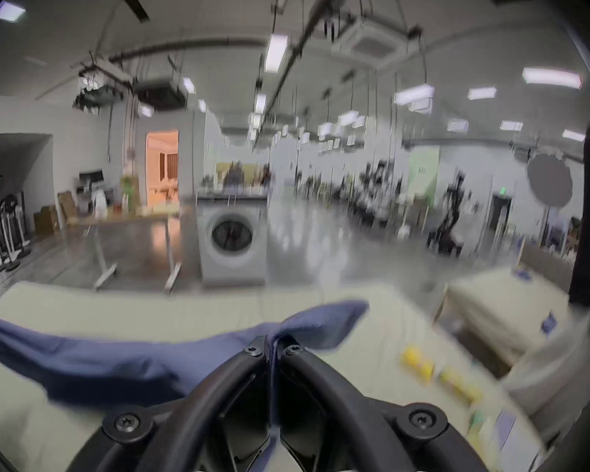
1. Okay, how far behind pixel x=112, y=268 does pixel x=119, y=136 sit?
Approximately 2.5 m.
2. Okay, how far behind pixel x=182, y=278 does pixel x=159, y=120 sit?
Approximately 3.1 m.
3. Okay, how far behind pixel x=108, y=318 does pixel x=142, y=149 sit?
Approximately 4.5 m.
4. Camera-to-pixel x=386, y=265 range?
Approximately 2.6 m.
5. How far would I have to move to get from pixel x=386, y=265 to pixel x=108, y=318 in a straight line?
Approximately 2.8 m.
